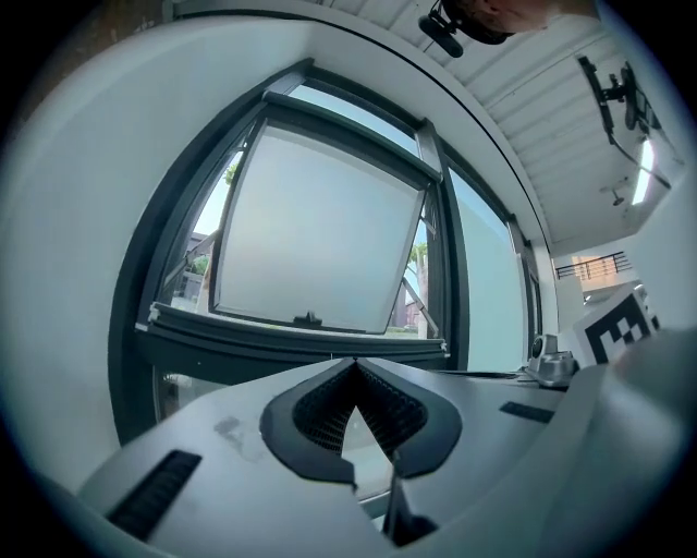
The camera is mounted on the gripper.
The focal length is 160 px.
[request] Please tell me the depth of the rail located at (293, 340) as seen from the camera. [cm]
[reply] 30.8 cm
